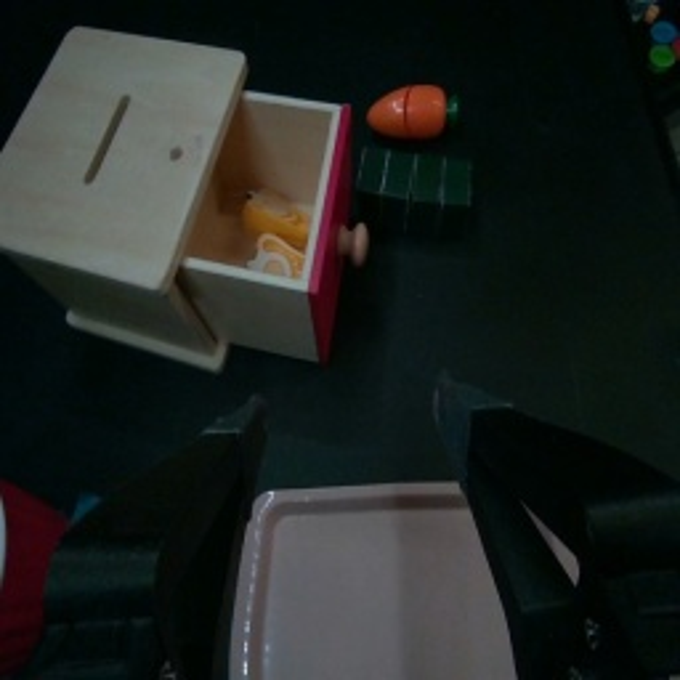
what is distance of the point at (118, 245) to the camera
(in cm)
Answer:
around 26.3 cm
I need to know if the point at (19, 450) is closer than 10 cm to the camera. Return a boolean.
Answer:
false
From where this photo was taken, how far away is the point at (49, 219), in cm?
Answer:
around 27.4 cm
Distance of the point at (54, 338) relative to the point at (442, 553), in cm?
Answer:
around 34.4 cm
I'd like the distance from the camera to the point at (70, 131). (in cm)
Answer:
around 29.6 cm
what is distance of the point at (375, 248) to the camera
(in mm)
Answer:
around 359 mm
